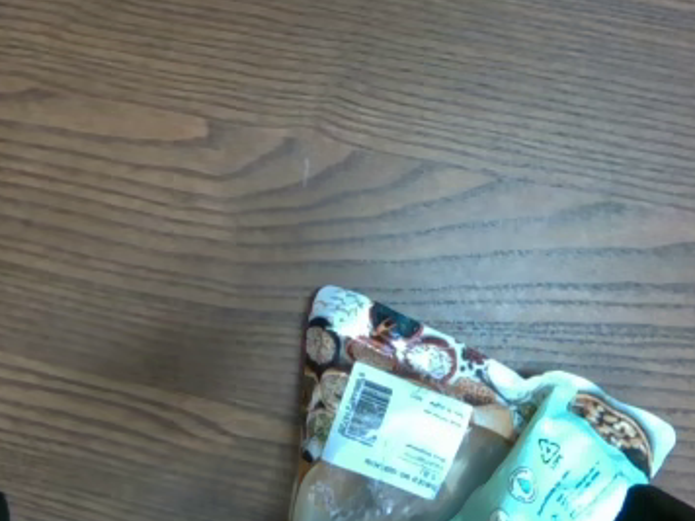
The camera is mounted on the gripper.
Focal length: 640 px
With point (x=688, y=512) as zero, what's the depth of point (x=106, y=143)?
a) 10.6 cm
b) 20.1 cm
c) 38.0 cm
b
distance camera point (x=350, y=270)
a) 28.0 cm
b) 16.7 cm
c) 10.0 cm
a
What's the depth of point (x=508, y=299) in this frame?
a) 17.5 cm
b) 28.0 cm
c) 44.9 cm
b
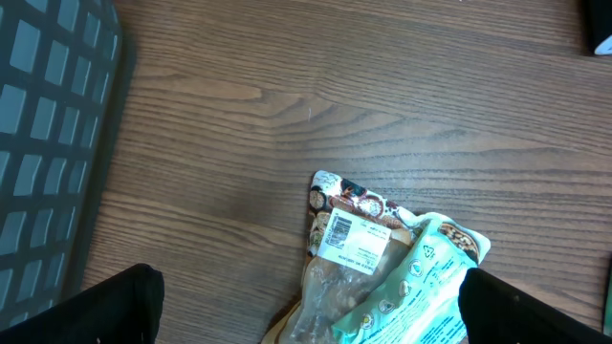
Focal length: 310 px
distance camera point (x=119, y=127)
a) 29.0 cm
b) 131.6 cm
c) 61.8 cm
a
What's the depth of point (x=103, y=239) in this frame?
a) 128.9 cm
b) 60.6 cm
c) 28.5 cm
c
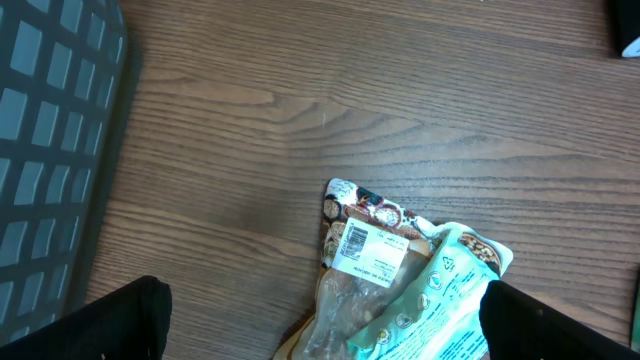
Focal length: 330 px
distance camera point (x=235, y=158)
a) 28.4 cm
b) 45.8 cm
a
What's the depth of point (x=484, y=275) in this frame?
a) 11.9 cm
b) 23.9 cm
c) 3.0 cm
d) 5.9 cm
b
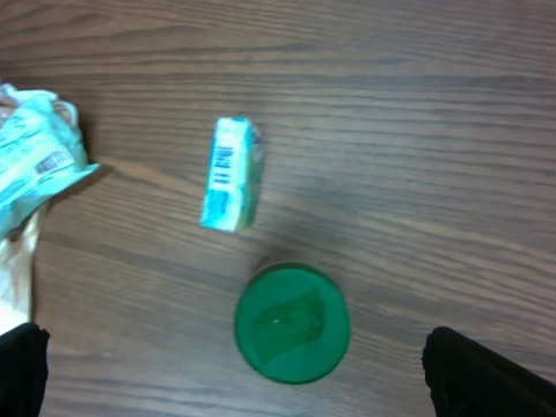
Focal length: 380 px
distance camera point (x=64, y=317)
a) 30.3 cm
b) 20.0 cm
a
What's the depth of point (x=522, y=159) in this frame?
a) 11.2 cm
b) 17.9 cm
c) 28.6 cm
c
